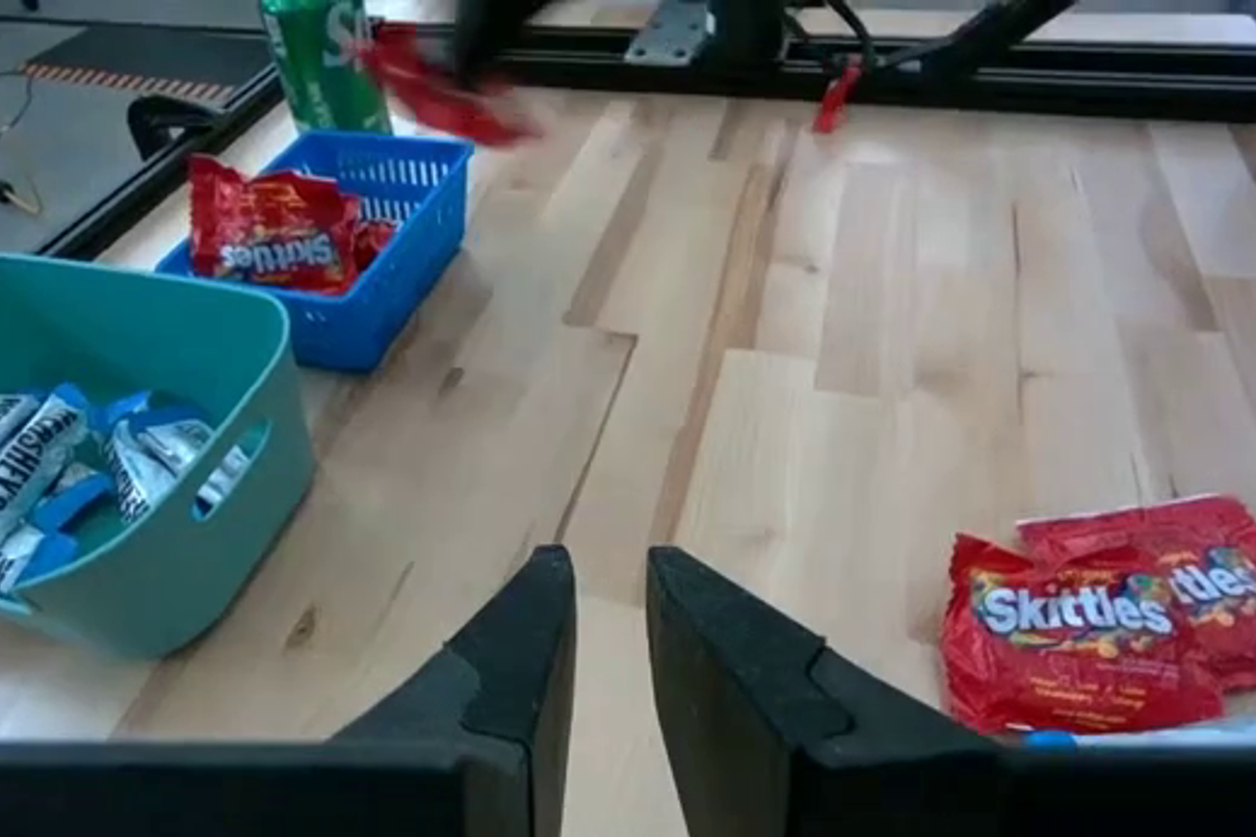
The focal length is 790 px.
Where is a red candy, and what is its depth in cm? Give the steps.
Position in the image: (1068, 632)
Opposite edges: (945, 633), (1187, 633)
Apparent span = 1187 - 945 = 242 px
Actual span ≈ 7.5 cm
Depth = focal length × actual span / apparent span = 790 × 7.5 / 242 = 24.5 cm
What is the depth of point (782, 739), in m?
0.061
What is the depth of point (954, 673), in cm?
25.7
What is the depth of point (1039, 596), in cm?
26.0
